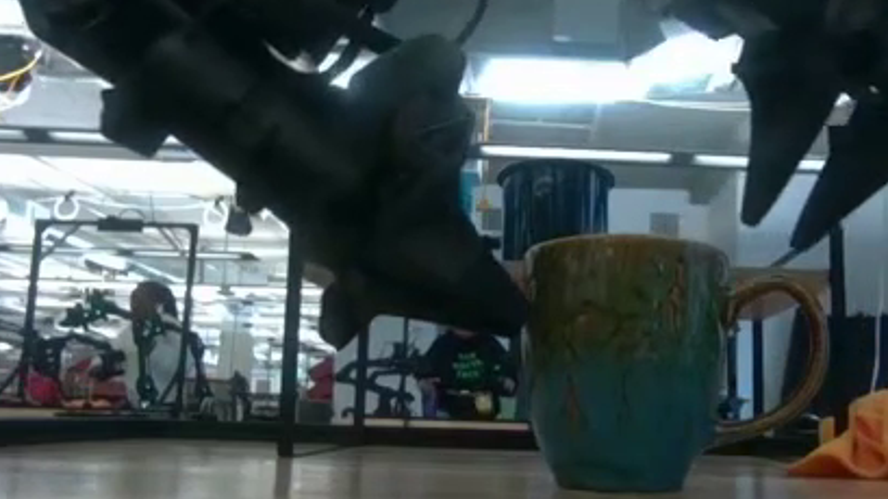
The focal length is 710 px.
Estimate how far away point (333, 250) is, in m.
0.34
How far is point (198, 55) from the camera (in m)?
0.32
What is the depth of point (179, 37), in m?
0.32
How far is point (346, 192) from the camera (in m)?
0.31
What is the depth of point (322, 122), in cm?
31.9
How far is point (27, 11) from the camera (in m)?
0.33
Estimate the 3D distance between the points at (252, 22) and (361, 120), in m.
0.12
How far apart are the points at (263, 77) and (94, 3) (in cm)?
8.0
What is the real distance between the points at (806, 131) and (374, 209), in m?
0.20
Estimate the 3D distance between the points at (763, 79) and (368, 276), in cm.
21.3
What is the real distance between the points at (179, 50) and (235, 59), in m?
0.02
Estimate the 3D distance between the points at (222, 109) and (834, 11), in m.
0.28
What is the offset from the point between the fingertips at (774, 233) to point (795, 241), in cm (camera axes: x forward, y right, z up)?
0.6, 1.3, -0.4
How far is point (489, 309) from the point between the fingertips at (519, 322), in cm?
1.8
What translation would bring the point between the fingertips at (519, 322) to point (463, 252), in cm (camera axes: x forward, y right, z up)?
-1.3, -2.5, 3.1
